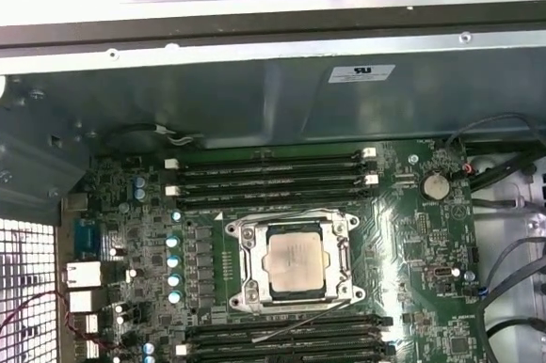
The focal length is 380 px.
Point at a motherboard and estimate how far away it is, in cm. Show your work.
Pixel: (236, 244)
Endpoints: (107, 285), (478, 285)
Span in the image = 478 - 107 = 371 px
Physical span: about 28.4 cm
Distance from the camera = focal length * physical span / span in the image = 380 * 28.4 / 371 = 29.1 cm
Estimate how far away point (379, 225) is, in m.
0.290
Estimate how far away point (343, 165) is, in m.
0.290
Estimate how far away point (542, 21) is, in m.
0.145
